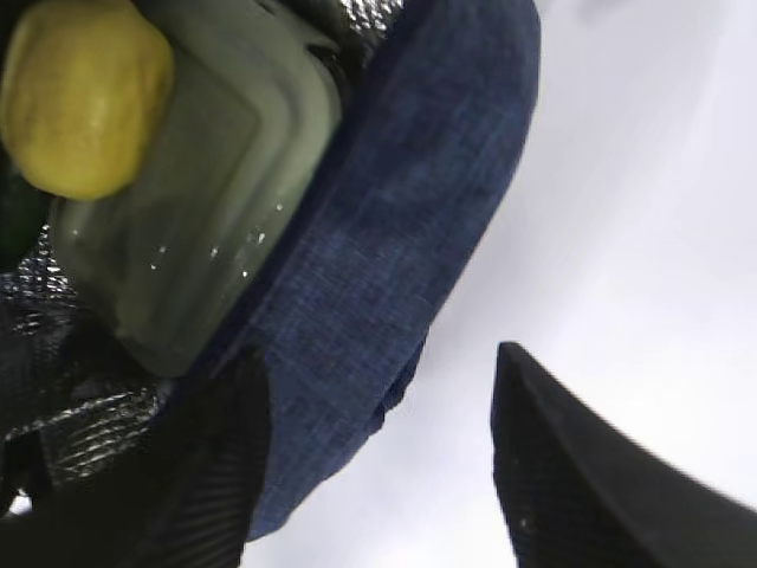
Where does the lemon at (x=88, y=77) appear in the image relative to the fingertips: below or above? Above.
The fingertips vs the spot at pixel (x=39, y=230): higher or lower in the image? Lower.
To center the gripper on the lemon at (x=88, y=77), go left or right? Left.
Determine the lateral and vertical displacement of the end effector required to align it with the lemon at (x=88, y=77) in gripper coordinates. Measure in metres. 0.088 m left / 0.050 m up.
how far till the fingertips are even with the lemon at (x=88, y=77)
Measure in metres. About 0.093 m.
